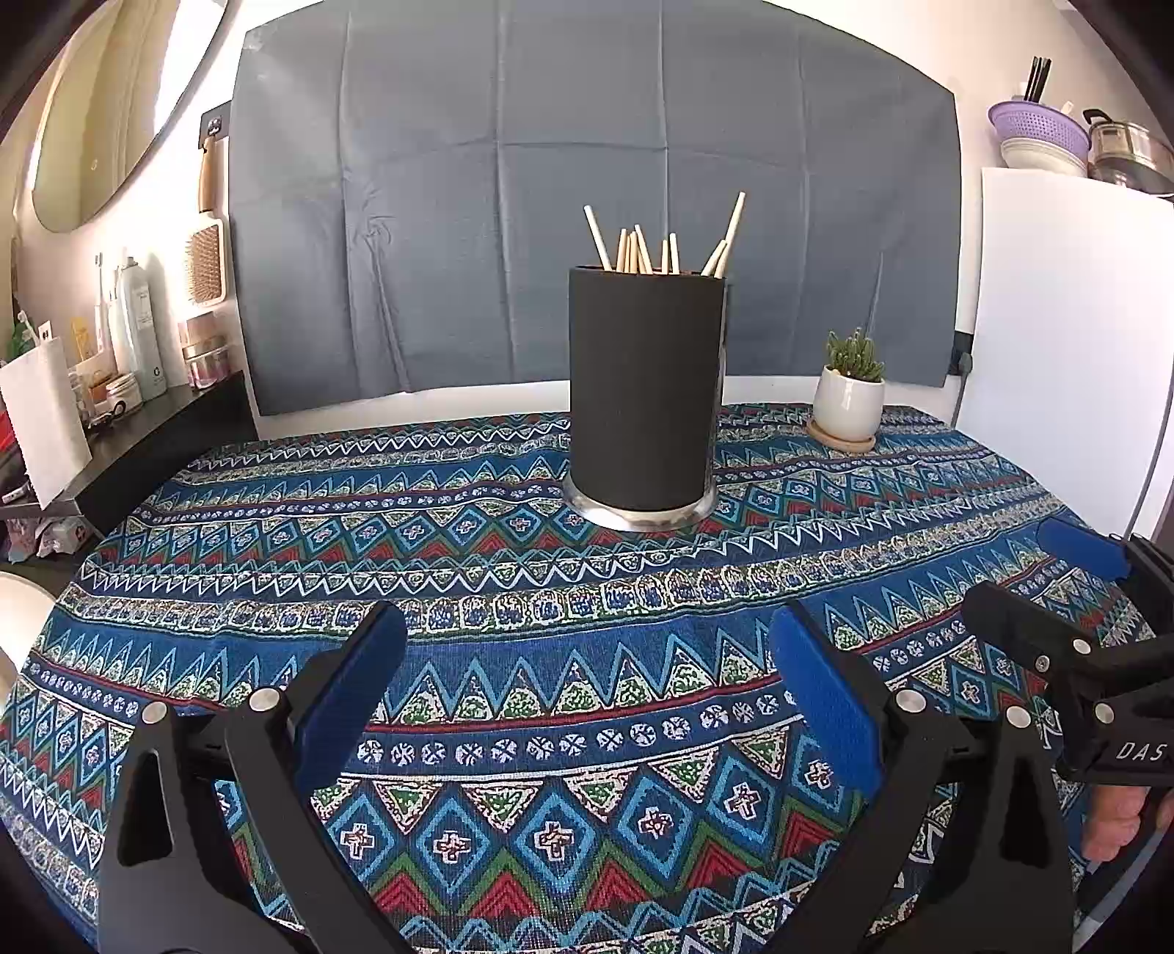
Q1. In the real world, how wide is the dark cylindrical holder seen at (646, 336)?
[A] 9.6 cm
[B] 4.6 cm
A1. A

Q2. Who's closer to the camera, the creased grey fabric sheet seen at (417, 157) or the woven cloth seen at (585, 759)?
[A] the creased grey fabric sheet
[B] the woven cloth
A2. B

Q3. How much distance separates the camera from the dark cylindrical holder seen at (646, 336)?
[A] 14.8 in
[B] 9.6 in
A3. B

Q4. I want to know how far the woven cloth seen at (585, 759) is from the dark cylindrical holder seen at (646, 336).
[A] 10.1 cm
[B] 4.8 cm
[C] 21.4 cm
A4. C

